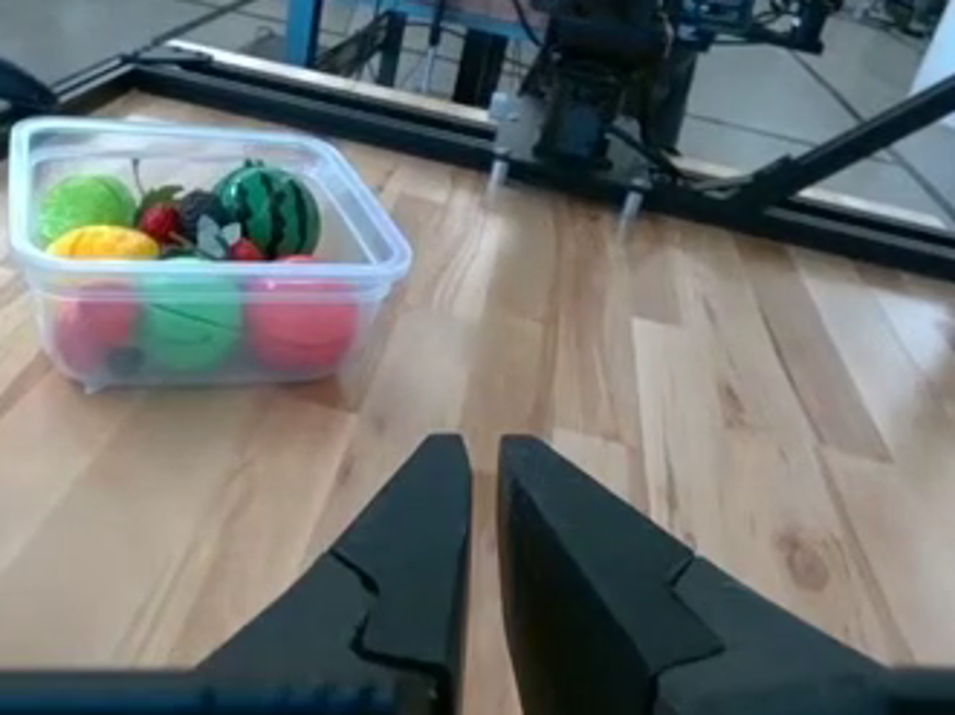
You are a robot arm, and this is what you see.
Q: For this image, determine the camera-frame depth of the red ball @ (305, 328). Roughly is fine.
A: 406 millimetres.
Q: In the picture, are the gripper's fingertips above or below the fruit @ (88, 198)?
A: Below.
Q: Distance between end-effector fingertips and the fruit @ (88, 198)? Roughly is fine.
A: 393 millimetres.
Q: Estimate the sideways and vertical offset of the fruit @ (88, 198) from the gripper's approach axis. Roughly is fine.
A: Left by 169 millimetres, down by 44 millimetres.
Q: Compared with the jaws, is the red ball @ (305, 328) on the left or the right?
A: Left.
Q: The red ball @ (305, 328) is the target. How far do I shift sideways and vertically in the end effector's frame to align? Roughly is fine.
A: Left by 57 millimetres, down by 86 millimetres.
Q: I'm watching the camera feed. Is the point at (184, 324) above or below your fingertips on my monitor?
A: Above.
